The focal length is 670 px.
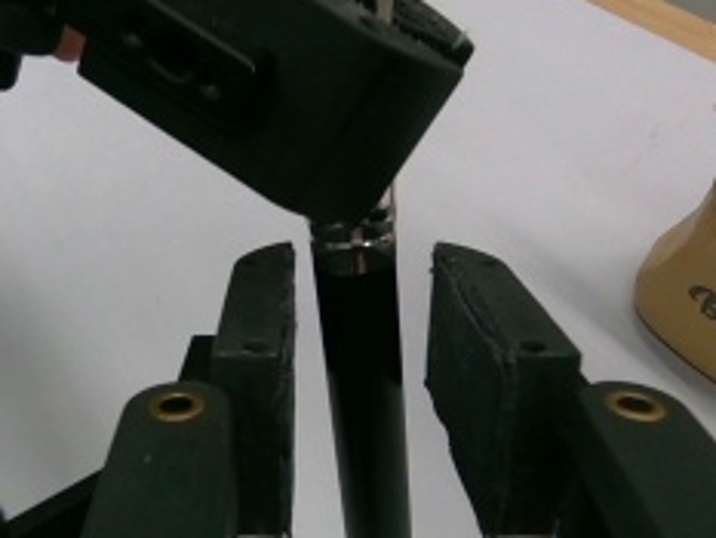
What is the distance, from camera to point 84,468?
0.209 meters

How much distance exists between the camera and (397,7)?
7.3cm

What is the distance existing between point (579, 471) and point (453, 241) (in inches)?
8.46

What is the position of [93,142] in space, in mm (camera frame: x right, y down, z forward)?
(-132, -63, 323)

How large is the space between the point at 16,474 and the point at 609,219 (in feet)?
0.865

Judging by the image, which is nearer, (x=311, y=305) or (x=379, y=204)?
(x=379, y=204)

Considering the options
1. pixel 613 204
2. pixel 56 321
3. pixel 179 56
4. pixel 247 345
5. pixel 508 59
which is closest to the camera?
pixel 179 56

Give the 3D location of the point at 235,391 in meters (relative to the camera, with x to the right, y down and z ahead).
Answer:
(-0.017, 0.017, 0.090)

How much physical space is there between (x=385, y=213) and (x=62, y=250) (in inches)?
9.12

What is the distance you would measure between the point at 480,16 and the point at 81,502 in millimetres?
431

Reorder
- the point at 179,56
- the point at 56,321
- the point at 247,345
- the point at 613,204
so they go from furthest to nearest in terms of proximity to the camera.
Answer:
1. the point at 613,204
2. the point at 56,321
3. the point at 247,345
4. the point at 179,56

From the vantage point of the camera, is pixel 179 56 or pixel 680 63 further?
pixel 680 63

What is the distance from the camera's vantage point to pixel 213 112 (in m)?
0.062

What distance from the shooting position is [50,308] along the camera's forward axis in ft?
0.824

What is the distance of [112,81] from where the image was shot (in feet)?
0.206

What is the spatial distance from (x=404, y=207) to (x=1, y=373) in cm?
18.0

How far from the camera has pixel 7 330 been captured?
24.2 centimetres

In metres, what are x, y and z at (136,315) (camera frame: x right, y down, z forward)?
(-0.086, 0.018, 0.253)

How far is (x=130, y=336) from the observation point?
246 millimetres

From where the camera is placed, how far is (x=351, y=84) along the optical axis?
0.193 ft

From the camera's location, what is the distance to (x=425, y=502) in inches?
8.36
